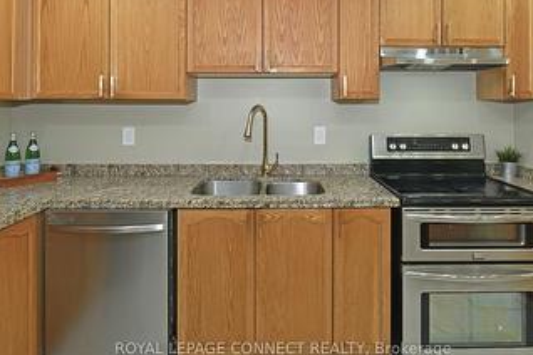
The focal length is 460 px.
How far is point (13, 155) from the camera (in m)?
2.768
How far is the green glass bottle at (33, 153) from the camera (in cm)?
288.5
